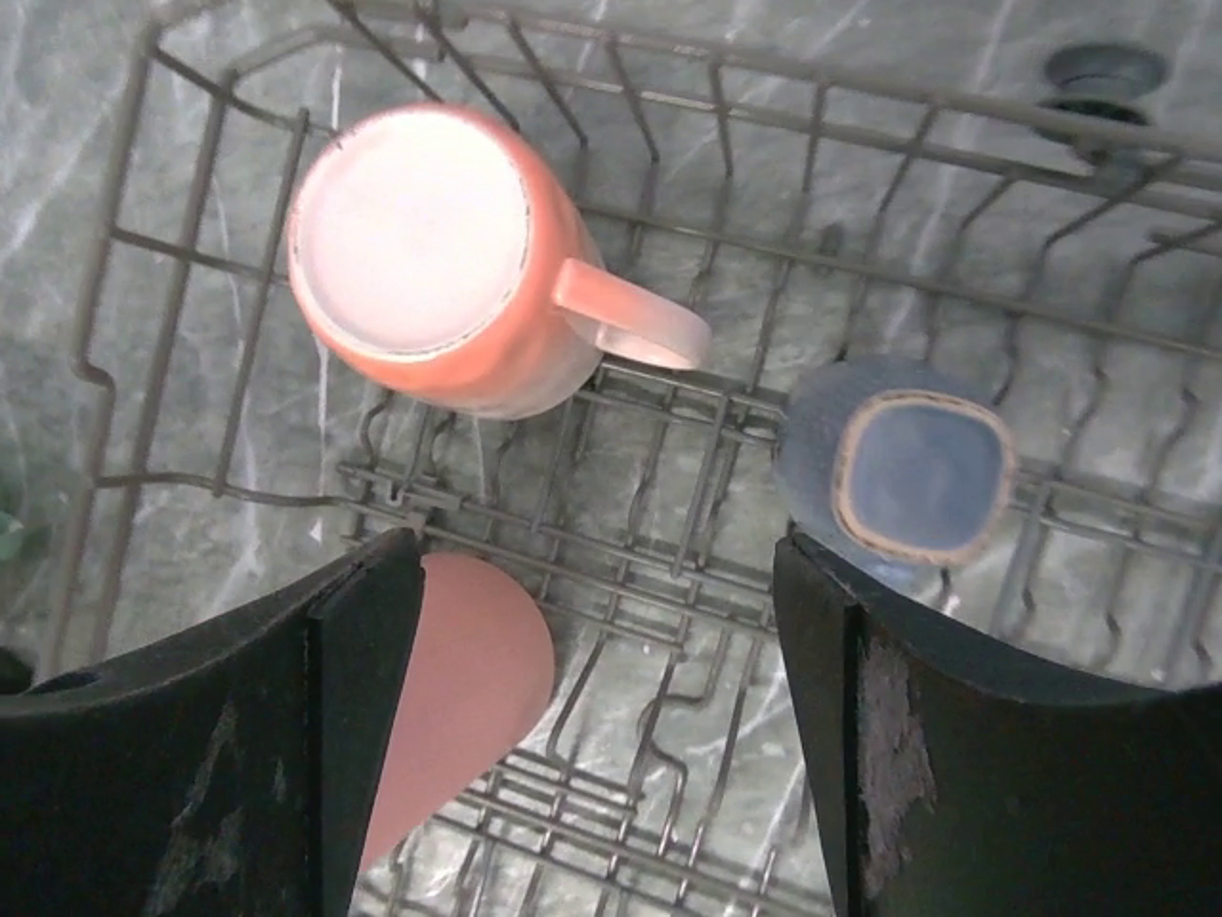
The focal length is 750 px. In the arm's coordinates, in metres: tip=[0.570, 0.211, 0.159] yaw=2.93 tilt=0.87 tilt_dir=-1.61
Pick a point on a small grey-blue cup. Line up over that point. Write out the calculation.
Small grey-blue cup: at (892, 472)
Spot straight below the gripper: (693, 487)
Gap right in the picture ≈ 0.061 m
Gap up in the picture ≈ 0.011 m
Picture right, in the arm's axes = (cos(yaw), sin(yaw)) = (cos(2.93), sin(2.93)) = (-0.978, 0.210)
Picture up, in the arm's axes = (-sin(yaw), cos(yaw)) = (-0.210, -0.978)
Move = gap right * picture right + gap up * picture up = 0.061 * (-0.978, 0.210) + 0.011 * (-0.210, -0.978) = (-0.062, 0.002) m
Goal = tip + move = (0.570, 0.211) + (-0.062, 0.002) = (0.508, 0.213) m
Length of the move = sqrt((-0.062)^2 + 0.002^2) = 0.062 m
Lined up before moving (within 0.02 m)? 0.062 >= 0.02, so no
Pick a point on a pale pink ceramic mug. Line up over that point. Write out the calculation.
Pale pink ceramic mug: at (447, 272)
Spot straight below the gripper: (693, 487)
Gap right in the picture ≈ -0.058 m
Gap up in the picture ≈ 0.065 m
Picture right, in the arm's axes = (cos(yaw), sin(yaw)) = (cos(2.93), sin(2.93)) = (-0.978, 0.210)
Picture up, in the arm's axes = (-sin(yaw), cos(yaw)) = (-0.210, -0.978)
Move = gap right * picture right + gap up * picture up = -0.058 * (-0.978, 0.210) + 0.065 * (-0.210, -0.978) = (0.043, -0.076) m
Goal = tip + move = (0.570, 0.211) + (0.043, -0.076) = (0.613, 0.135) m
Length of the move = sqrt(0.043^2 + (-0.076)^2) = 0.087 m
Lined up before moving (within 0.02 m)? 0.087 >= 0.02, so no
